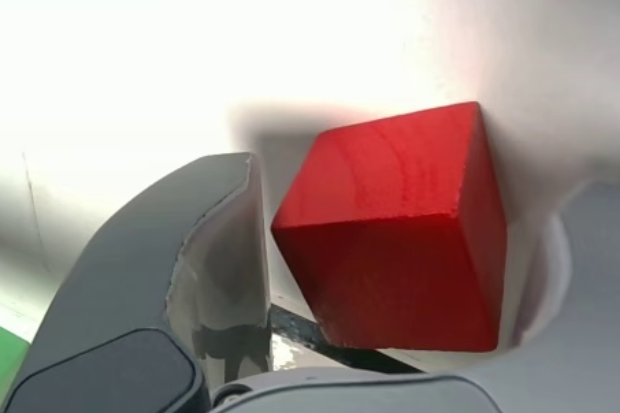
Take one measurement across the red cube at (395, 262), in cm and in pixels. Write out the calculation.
Actual span ≈ 5.3 cm
Edges: (368, 122), (413, 349)
Span in the image = √((413 − 368)² + (349 − 122)²) = 231 px
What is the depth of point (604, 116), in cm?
11.2
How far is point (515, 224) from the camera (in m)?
0.137
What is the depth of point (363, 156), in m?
0.119
